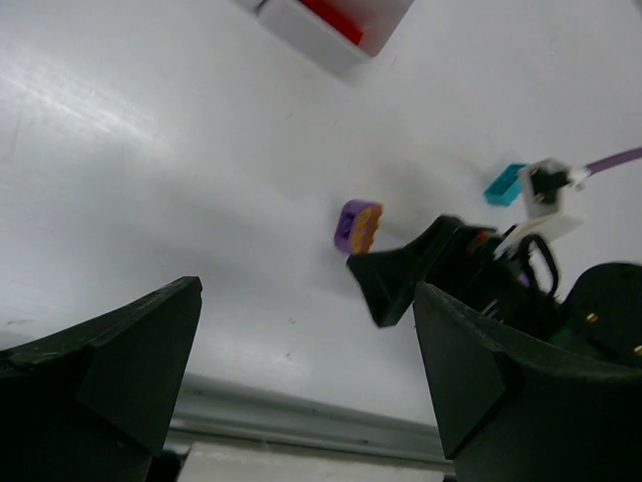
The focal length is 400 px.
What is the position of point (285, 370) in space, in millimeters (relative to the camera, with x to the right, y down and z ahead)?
(-40, 140, 441)

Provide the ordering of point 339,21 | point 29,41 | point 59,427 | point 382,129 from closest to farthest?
point 59,427 → point 29,41 → point 339,21 → point 382,129

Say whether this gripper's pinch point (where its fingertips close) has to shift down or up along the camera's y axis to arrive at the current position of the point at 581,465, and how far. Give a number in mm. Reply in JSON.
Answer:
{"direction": "down", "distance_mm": 16}

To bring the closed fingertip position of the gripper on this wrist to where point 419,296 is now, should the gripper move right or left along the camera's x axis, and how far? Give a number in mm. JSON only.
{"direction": "right", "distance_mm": 41}

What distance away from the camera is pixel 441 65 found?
0.45 meters

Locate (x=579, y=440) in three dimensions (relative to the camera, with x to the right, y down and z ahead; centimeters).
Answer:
(3.8, 2.9, 5.7)

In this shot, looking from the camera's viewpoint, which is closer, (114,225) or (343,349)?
(114,225)

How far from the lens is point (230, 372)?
41.2 centimetres

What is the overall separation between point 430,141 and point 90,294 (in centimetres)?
38.9

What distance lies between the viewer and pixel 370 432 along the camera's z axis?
0.53m

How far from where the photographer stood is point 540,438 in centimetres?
6.4

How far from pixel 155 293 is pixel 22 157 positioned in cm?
25.8

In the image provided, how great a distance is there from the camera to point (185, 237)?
362 mm

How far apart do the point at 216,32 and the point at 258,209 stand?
0.16 meters

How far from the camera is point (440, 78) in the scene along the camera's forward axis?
453 mm

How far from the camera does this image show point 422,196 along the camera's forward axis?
47.6 centimetres

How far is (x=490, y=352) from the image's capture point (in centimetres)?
8.2

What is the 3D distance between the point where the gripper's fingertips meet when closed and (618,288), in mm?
162

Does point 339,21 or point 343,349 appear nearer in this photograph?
point 339,21

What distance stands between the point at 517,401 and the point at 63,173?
0.35 meters

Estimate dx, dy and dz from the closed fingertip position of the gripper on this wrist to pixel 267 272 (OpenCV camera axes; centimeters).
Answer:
(-4.9, 1.2, 25.7)

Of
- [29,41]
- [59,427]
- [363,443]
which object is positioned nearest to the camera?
[59,427]

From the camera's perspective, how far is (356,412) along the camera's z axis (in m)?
0.50

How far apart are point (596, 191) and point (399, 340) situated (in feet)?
1.39

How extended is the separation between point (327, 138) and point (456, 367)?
33.5 centimetres

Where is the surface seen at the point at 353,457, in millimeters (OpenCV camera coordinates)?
(43, 281, 517)

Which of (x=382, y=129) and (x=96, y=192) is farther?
(x=382, y=129)
